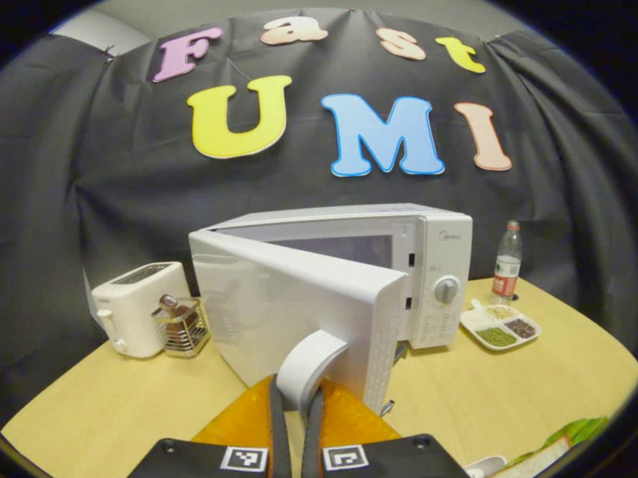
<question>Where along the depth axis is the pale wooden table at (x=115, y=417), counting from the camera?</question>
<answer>19.9 cm or so.</answer>
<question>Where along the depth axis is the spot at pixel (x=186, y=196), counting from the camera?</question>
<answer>68.1 cm or so.</answer>
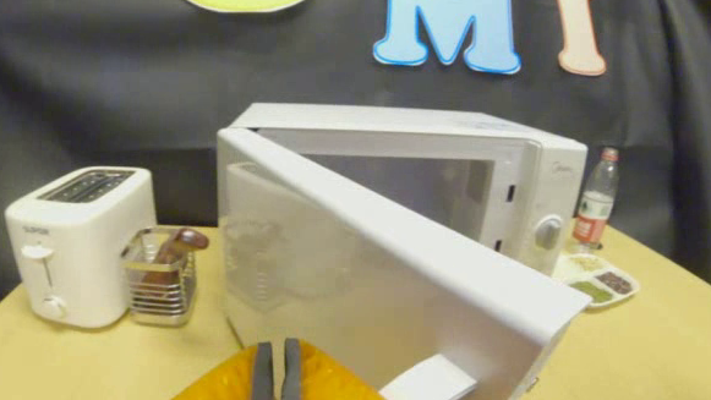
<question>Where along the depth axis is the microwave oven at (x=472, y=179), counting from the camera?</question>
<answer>50.0 cm or so.</answer>
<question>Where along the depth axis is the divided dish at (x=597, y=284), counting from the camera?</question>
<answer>57.1 cm or so.</answer>
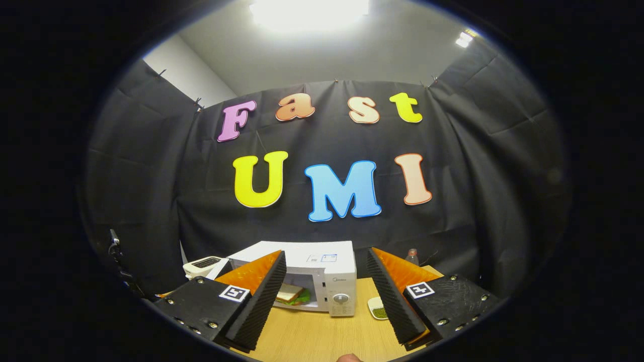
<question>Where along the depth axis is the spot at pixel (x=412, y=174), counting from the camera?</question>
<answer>72.9 cm or so.</answer>
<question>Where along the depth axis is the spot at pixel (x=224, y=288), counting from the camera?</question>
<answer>6.3 cm or so.</answer>
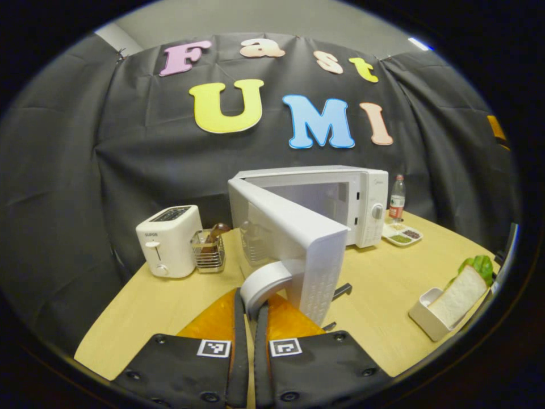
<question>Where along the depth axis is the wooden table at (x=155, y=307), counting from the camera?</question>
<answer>28.5 cm or so.</answer>
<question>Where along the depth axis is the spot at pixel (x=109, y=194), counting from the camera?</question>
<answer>59.0 cm or so.</answer>
